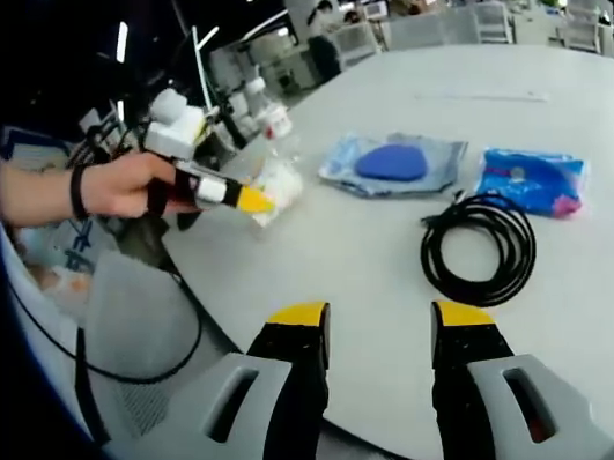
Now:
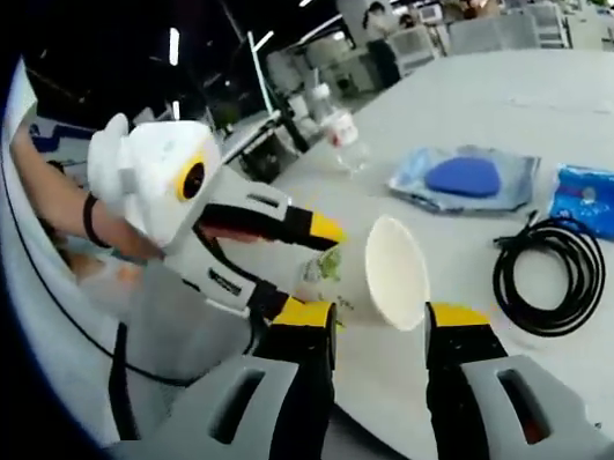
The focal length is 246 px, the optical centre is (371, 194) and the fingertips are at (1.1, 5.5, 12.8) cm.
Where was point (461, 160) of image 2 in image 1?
[390, 147]
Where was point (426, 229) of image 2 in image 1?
[355, 213]
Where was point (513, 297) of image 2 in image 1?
[443, 272]
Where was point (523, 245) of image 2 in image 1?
[449, 223]
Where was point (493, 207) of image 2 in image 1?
[419, 189]
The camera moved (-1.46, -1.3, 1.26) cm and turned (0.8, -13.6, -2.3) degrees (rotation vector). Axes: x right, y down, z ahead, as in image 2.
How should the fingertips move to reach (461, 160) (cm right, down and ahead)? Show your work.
Same point in image 1: (390, 147)
Lens distortion: too large to triangulate
Depth ~ 34.1 cm
Right of the camera ~ 13.2 cm
Down from the camera ~ -5.0 cm
Offset = (right, down, depth) - fingertips = (13.2, -5.0, 34.1) - (1.1, 5.5, 12.8) = (12.1, -10.5, 21.3) cm
Between the fingers? no
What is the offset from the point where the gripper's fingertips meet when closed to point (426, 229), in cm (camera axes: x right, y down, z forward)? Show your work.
Same point in image 1: (355, 213)
Lens distortion: too large to triangulate
Depth ~ 28.8 cm
Right of the camera = (x - centre x) * depth / focal length = (426 - 371) * 28.8 / 246 = 6.4 cm
Down from the camera = (y - centre y) * depth / focal length = (229 - 194) * 28.8 / 246 = 4.1 cm
Offset = (right, down, depth) - fingertips = (6.4, 4.1, 28.8) - (1.1, 5.5, 12.8) = (5.3, -1.4, 16.0) cm
Between the fingers? no
